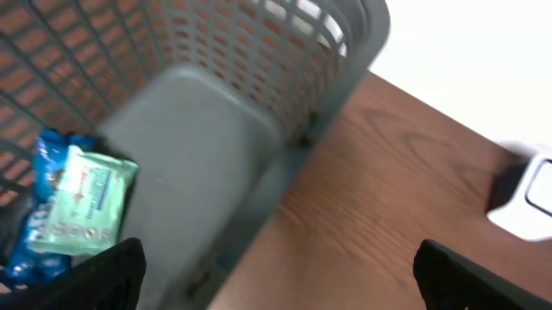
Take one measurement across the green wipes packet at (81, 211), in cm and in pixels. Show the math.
Physical size ~ 12.0 cm
Opposite edges: (69, 254), (98, 154)
Apparent size = sqrt((98 - 69)**2 + (254 - 154)**2) = 104 px
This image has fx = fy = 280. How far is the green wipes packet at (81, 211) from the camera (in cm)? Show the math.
Distance from the camera = focal length * physical size / apparent size = 280 * 12.0 / 104 = 32.3 cm
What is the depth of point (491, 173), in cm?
52.7
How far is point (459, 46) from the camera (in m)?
0.44
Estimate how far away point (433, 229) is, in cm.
46.6
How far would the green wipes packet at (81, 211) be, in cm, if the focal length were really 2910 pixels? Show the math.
Distance from the camera = focal length * physical size / apparent size = 2910 * 12.0 / 104 = 335.8 cm
